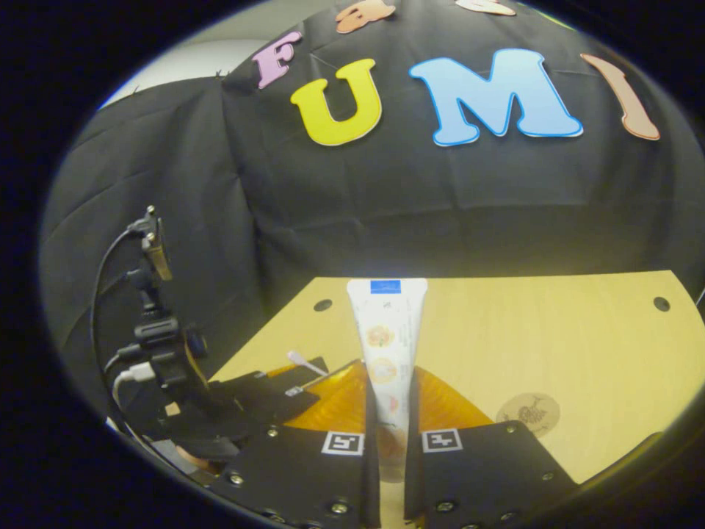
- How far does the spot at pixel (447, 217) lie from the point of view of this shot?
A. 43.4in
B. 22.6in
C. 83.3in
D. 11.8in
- B.
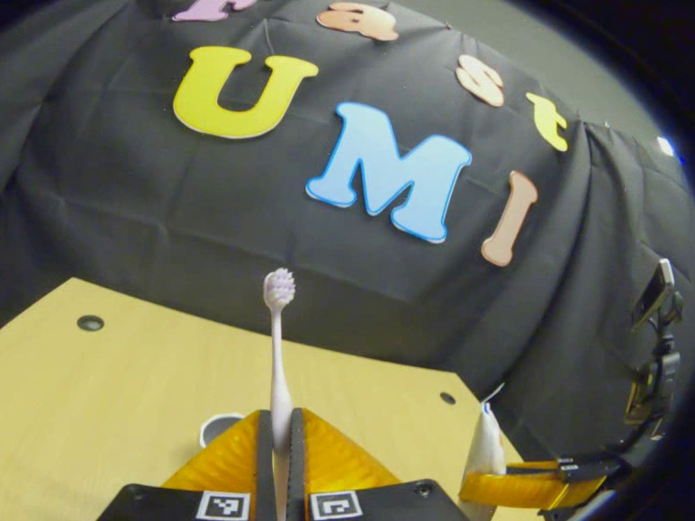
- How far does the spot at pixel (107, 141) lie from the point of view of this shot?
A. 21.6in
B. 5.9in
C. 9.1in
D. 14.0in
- A.
